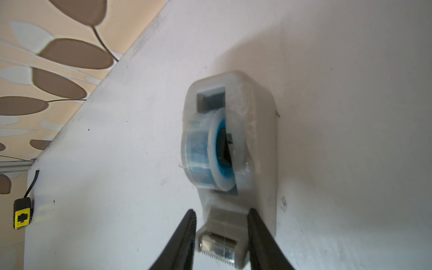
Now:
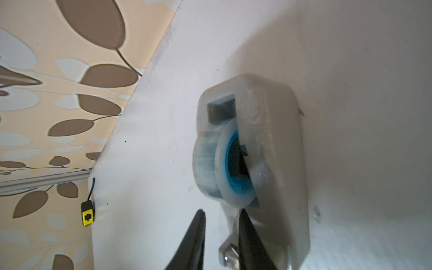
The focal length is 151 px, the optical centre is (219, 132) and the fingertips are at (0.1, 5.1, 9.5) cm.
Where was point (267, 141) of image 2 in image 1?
[252, 131]
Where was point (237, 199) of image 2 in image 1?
[223, 183]
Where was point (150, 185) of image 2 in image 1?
[115, 179]
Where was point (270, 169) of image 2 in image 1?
[251, 156]
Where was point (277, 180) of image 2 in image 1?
[256, 167]
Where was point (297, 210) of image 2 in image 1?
[268, 199]
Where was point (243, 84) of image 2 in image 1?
[234, 79]
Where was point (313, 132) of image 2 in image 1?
[286, 132]
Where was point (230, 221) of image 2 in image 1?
[207, 209]
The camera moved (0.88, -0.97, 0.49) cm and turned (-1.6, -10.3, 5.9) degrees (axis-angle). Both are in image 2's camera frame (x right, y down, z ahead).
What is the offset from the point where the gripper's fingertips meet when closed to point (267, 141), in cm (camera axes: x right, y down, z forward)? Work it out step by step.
In image 1: (252, 131)
Lens distortion: small
With the camera's turn undone = (252, 131) rotated by (1.6, 10.3, -5.9) degrees = (281, 122)
Parallax in y = 122 - 141 = -19 px
Pixels from centre = 122 - 132 = -10 px
Depth = (focal length · move down - pixels from centre · move ahead) / parallax = (151 · (-0.97) - (-10) · 0.49) / (-19) = (-146.47 - (-4.9)) / (-19) = -141.57 / (-19) = 7.5 cm
Right of the camera = (x - centre x) · depth / focal length = (267 - 219) · 7.5 / 151 = 2.4 cm
Down from the camera = (y - centre y) · depth / focal length = (141 - 132) · 7.5 / 151 = 0.4 cm
Offset = (right, down, depth) - fingertips = (2.4, 0.4, 7.5) - (0.1, 5.1, 9.5) = (2.3, -4.7, -2.0) cm
Between the fingers? no
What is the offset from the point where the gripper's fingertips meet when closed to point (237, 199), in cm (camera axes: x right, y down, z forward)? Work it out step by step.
In image 1: (223, 183)
Lens distortion: small
With the camera's turn undone = (223, 183) rotated by (1.6, 10.3, -5.9) degrees = (256, 177)
Parallax in y = 177 - 199 = -22 px
Pixels from centre = 177 - 132 = 45 px
Depth = (focal length · move down - pixels from centre · move ahead) / parallax = (151 · (-0.97) - 45 · 0.49) / (-22) = (-146.47 - 22.05) / (-22) = -168.52 / (-22) = 7.7 cm
Right of the camera ≈ 0.9 cm
Down from the camera ≈ 3.2 cm
Offset = (right, down, depth) - fingertips = (0.9, 3.2, 7.7) - (0.1, 5.1, 9.5) = (0.8, -1.9, -1.8) cm
Between the fingers? no
